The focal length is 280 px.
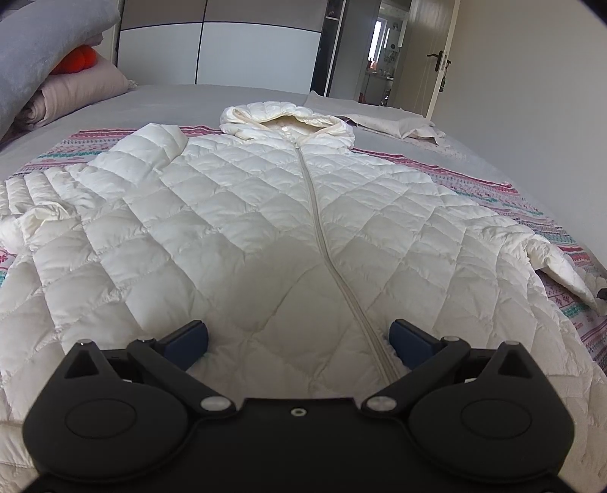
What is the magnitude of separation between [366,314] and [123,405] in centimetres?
13.8

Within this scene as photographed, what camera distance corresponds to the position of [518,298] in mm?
192

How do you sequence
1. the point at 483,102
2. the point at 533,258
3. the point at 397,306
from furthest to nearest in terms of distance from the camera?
1. the point at 483,102
2. the point at 533,258
3. the point at 397,306

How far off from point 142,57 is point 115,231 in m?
2.261

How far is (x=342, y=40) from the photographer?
280.9 cm

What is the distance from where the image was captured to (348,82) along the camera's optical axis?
10.476 ft

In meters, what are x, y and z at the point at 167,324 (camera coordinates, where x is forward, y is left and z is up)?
(0.128, 0.065, -0.035)

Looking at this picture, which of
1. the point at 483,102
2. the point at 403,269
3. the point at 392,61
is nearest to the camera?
the point at 403,269

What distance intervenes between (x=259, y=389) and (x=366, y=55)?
407.6cm

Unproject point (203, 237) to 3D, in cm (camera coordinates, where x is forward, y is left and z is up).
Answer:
(19.3, 6.7, 1.3)

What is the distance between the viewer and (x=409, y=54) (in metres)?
1.930

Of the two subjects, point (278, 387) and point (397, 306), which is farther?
point (397, 306)

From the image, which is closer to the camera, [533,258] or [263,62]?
[533,258]

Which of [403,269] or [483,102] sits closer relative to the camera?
[403,269]

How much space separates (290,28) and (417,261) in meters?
2.058

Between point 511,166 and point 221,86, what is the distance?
1585 mm

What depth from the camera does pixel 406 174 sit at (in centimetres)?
39.6

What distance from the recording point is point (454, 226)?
0.933 feet

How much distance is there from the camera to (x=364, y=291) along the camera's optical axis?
0.586ft

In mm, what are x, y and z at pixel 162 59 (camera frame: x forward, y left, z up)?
(1554, 1010, 1473)

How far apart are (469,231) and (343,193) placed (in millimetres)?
155

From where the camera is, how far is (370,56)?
3.218m

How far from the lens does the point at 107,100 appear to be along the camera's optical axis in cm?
78.6
